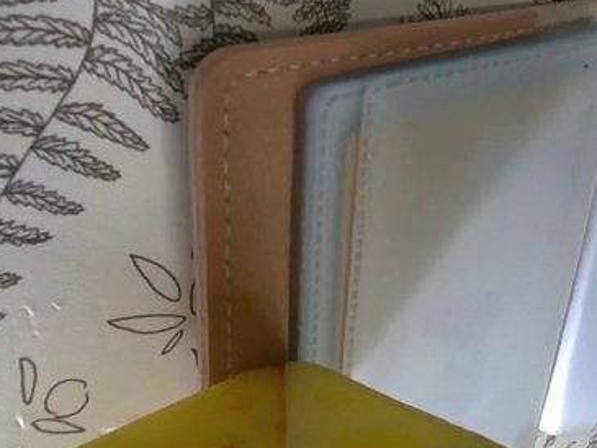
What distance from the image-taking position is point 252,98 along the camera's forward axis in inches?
2.89

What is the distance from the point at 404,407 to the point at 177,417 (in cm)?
2.7

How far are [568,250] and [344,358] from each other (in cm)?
6.0

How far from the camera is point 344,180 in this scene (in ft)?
0.274

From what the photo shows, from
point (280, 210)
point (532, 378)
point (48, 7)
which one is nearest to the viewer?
point (48, 7)

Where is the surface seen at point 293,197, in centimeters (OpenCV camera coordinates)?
(-0.1, -0.4, 8.2)

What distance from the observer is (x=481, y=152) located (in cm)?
9.9

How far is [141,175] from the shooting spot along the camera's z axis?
75 millimetres

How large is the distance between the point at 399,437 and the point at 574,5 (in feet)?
0.259

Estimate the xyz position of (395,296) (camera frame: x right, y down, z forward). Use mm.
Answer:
(15, 11, 100)

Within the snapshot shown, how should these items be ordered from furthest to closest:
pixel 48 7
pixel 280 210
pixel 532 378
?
pixel 532 378 → pixel 280 210 → pixel 48 7

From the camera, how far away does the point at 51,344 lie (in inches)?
3.08

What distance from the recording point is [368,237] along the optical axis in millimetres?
91

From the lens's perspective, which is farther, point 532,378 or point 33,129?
point 532,378

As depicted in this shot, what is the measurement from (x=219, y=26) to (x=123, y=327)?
0.040 meters

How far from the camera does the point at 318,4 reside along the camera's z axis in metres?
0.079

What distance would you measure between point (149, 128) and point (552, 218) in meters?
0.081

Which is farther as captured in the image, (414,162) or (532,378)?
(532,378)

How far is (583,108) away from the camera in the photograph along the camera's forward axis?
0.368 ft

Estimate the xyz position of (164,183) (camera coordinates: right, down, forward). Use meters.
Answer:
(-0.017, -0.005, 0.078)

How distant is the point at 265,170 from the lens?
0.257 feet

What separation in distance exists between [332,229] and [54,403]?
0.042 metres

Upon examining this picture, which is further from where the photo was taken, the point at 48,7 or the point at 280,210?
the point at 280,210
